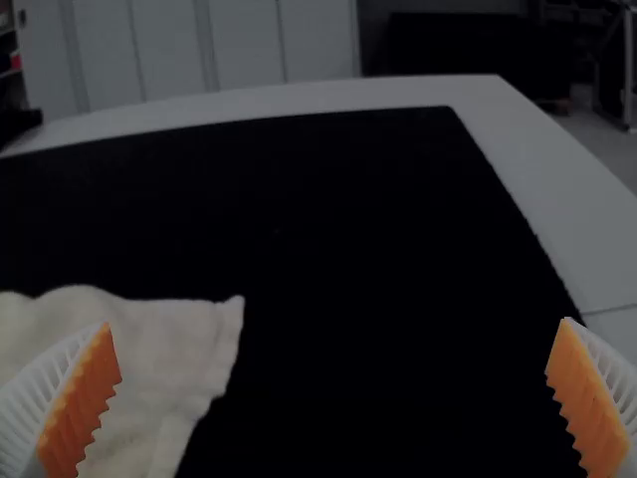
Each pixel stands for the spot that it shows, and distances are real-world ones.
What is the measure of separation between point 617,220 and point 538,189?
92 millimetres

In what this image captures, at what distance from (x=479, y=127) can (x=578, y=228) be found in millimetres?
242

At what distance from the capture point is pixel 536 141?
1.882 feet

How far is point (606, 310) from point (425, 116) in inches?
16.12

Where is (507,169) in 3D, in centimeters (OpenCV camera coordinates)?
(18.6, -8.2, 53.6)

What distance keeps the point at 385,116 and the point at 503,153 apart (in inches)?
7.64

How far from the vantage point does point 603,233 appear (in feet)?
1.37

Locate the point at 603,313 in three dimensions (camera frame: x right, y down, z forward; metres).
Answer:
(0.192, 0.044, 0.333)

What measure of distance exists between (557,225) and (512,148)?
0.16 m

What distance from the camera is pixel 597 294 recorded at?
0.35m

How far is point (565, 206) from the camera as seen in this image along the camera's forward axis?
1.519ft

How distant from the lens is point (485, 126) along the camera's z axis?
0.63 m

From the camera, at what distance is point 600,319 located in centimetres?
32.9

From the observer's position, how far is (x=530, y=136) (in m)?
0.59

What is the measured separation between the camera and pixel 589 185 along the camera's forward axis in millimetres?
481

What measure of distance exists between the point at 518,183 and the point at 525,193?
0.02 m

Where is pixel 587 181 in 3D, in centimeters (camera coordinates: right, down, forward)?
(26.0, -6.7, 48.7)

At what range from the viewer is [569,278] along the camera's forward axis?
0.38m
